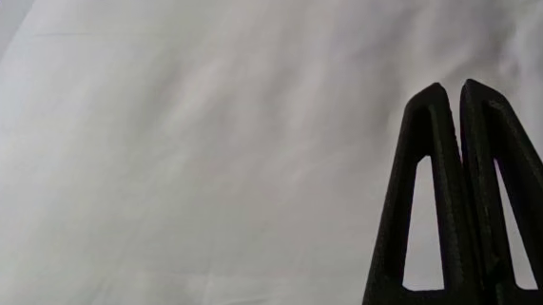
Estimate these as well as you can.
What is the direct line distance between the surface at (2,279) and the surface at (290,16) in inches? 8.3
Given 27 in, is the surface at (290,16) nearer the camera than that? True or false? True.
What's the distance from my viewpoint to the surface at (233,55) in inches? 14.7
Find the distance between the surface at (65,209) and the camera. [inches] 12.9
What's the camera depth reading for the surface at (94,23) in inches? 15.5
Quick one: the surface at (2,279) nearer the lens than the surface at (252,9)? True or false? True.
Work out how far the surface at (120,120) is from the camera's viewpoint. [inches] 13.9
